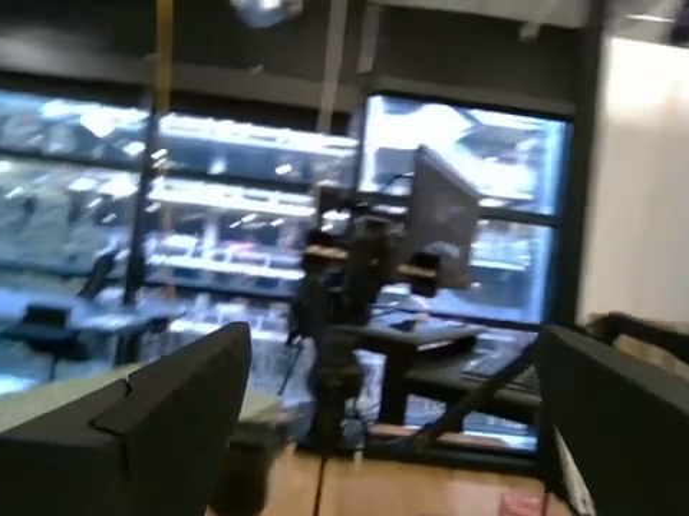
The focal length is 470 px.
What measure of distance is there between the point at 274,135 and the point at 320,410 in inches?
119.11

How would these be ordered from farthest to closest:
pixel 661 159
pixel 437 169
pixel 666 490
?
pixel 661 159 > pixel 437 169 > pixel 666 490

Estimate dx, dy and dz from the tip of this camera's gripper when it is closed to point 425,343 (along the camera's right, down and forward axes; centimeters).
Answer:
(19.8, 20.0, 108.3)

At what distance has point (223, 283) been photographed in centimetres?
355.1

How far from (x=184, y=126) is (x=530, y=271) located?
286.6cm

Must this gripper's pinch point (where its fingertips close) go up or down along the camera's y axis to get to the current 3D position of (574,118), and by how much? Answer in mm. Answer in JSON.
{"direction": "up", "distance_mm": 260}

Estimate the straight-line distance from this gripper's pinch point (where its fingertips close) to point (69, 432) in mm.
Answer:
69

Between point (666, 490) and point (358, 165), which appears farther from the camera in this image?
point (358, 165)

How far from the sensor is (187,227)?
3.543m

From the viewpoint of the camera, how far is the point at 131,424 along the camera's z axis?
0.200 ft

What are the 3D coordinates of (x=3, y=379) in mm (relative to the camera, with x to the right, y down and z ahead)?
(-2409, 858, 3262)

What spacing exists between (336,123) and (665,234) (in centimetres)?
238.8

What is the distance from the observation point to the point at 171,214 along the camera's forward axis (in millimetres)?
3538

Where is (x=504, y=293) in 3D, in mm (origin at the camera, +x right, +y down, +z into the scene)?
(1252, 276, 3616)

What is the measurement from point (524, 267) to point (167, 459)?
377.8cm

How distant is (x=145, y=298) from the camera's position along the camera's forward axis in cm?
354.9

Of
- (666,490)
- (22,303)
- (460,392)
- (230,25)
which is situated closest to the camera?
(666,490)

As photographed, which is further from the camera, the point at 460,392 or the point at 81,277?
the point at 81,277

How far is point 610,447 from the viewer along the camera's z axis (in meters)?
0.080

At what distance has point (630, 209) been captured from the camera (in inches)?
120.61

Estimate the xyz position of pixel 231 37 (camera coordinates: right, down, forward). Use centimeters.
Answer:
(-81.6, -159.4, 337.1)

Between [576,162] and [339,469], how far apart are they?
62.8 cm

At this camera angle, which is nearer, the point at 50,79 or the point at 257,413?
the point at 257,413

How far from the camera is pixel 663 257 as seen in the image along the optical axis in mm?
3063

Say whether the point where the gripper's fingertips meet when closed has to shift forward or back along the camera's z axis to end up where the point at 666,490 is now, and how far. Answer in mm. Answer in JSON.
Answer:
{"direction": "back", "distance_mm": 42}

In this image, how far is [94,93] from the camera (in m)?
3.487

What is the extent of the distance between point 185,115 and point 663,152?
10.980ft
